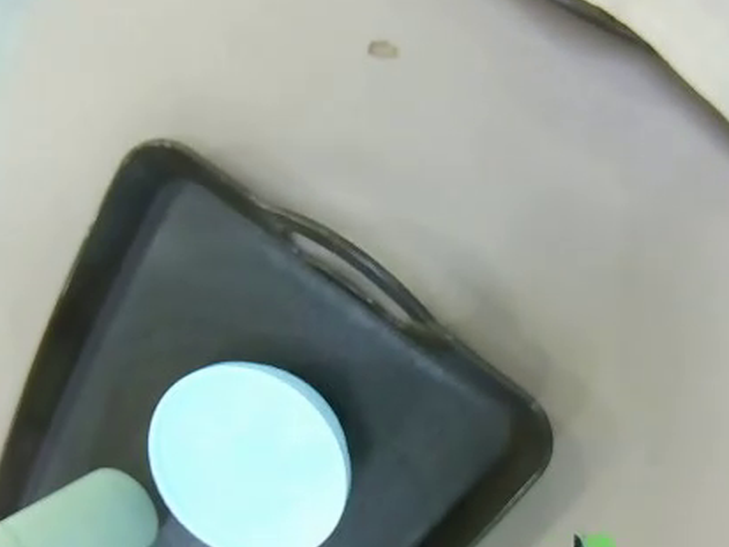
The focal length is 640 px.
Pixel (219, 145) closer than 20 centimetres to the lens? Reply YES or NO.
NO
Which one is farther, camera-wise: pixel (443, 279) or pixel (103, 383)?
Pixel (103, 383)
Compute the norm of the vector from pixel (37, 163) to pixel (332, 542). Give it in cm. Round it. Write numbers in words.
Thirty-one centimetres
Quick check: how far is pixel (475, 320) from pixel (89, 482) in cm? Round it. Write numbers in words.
Twenty-seven centimetres
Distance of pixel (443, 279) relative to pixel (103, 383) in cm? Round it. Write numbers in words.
Twenty-three centimetres
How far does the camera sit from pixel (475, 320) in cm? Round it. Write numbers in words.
Thirty-four centimetres
